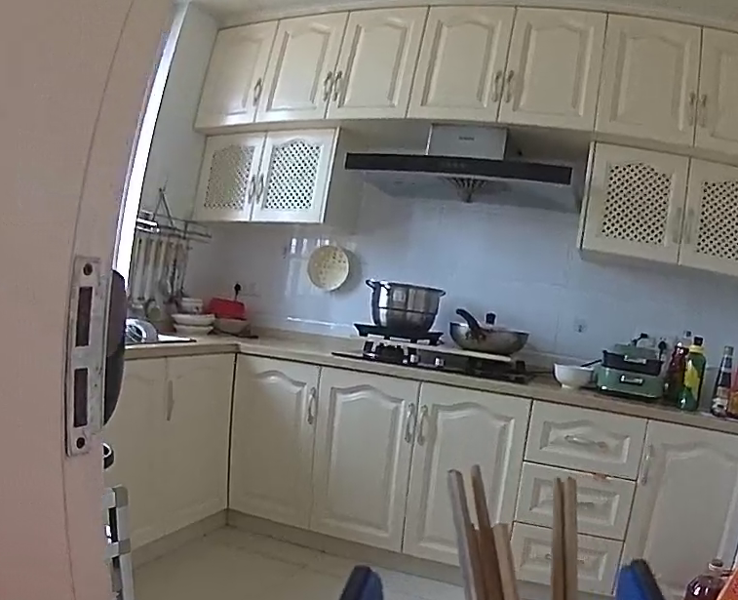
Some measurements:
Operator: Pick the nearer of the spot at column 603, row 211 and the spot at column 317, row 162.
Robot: The spot at column 603, row 211
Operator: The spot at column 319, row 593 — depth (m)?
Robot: 1.87 m
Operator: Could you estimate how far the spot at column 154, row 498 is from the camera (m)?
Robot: 1.98 m
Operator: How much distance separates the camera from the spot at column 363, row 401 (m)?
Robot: 2.19 m
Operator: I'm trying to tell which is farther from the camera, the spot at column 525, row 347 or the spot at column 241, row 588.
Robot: The spot at column 525, row 347
